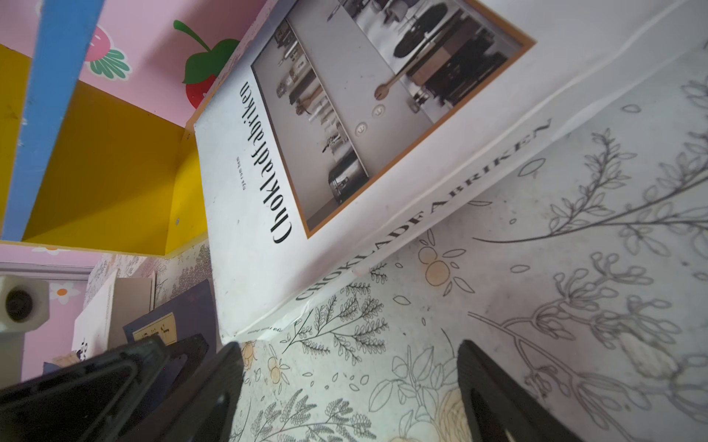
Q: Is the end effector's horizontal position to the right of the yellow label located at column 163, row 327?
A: Yep
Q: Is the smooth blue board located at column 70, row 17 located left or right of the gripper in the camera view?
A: Left
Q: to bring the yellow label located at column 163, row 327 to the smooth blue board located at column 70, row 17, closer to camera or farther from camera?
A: Closer
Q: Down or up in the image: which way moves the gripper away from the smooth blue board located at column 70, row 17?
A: Down
